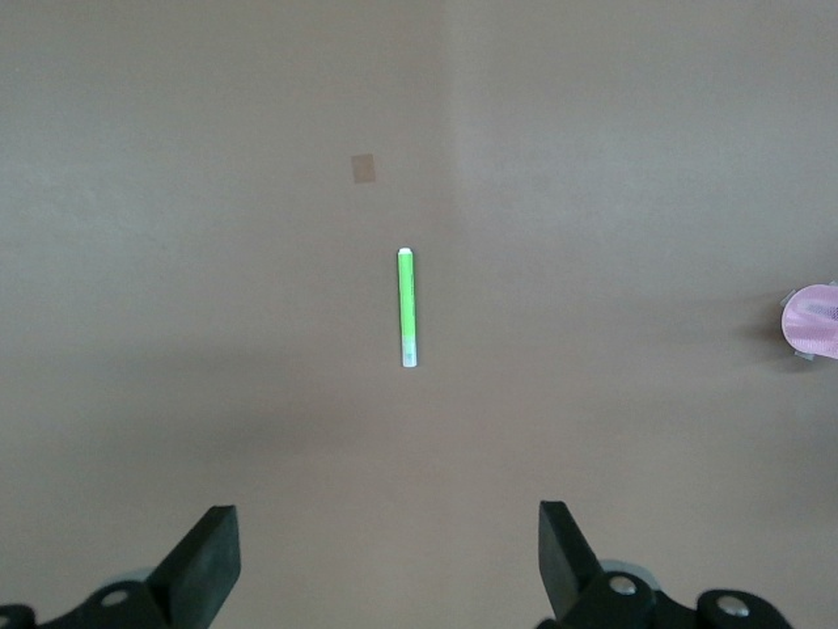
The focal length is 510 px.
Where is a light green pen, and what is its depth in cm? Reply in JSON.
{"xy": [406, 256], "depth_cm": 55.8}
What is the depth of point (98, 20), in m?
0.526
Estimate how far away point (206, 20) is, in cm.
53.0
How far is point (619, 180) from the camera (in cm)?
56.6
